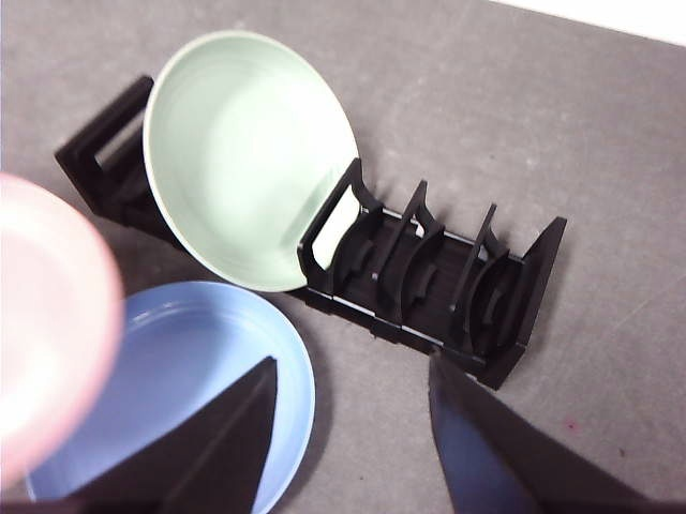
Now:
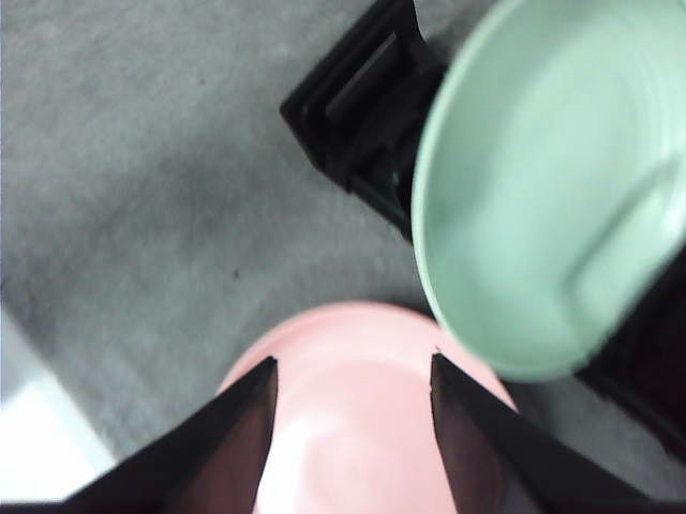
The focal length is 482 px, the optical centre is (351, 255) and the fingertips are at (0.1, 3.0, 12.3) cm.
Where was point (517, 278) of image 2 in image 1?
[245, 230]
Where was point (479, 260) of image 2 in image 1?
[213, 217]
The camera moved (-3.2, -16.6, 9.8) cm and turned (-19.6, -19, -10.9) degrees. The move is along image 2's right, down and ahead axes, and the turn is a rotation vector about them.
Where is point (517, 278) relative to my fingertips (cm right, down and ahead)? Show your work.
Same point in image 1: (245, 230)
Lens distortion: small
Corrected for the turn = (245, 230) rotated by (19.6, 19, 10.9) degrees = (429, 50)
Shift in y = 50 - 278 = -228 px
Pixels from centre = 50 - 255 = -205 px
Depth = (focal length × move down - pixels from centre × move ahead) / shift = (482 × (-16.6) - (-205) × 9.8) / (-228) = (-8001.2 - (-2009)) / (-228) = -5992.2 / (-228) = 26.3 cm
Right of the camera = (x - centre x) × depth / focal length = (517 - 351) × 26.3 / 482 = 9.1 cm
Down from the camera = (y - centre y) × depth / focal length = (278 - 255) × 26.3 / 482 = 1.3 cm
From the fingertips = (right, down, depth) - fingertips = (9.1, 1.3, 26.3) - (0.1, 3.0, 12.3) = (9.0, -1.7, 14.0) cm
Between the fingers? no
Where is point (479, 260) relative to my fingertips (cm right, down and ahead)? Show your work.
Same point in image 1: (213, 217)
Lens distortion: small
Corrected for the turn = (213, 217) rotated by (19.6, 19, 10.9) degrees = (399, 31)
Shift in y = 31 - 260 = -229 px
Pixels from centre = 31 - 255 = -224 px
Depth = (focal length × move down - pixels from centre × move ahead) / shift = (482 × (-16.6) - (-224) × 9.8) / (-229) = (-8001.2 - (-2195.2)) / (-229) = -5806 / (-229) = 25.4 cm
Right of the camera = (x - centre x) × depth / focal length = (479 - 351) × 25.4 / 482 = 6.7 cm
Down from the camera = (y - centre y) × depth / focal length = (260 - 255) × 25.4 / 482 = 0.3 cm
From the fingertips = (right, down, depth) - fingertips = (6.7, 0.3, 25.4) - (0.1, 3.0, 12.3) = (6.6, -2.7, 13.1) cm
Between the fingers? no
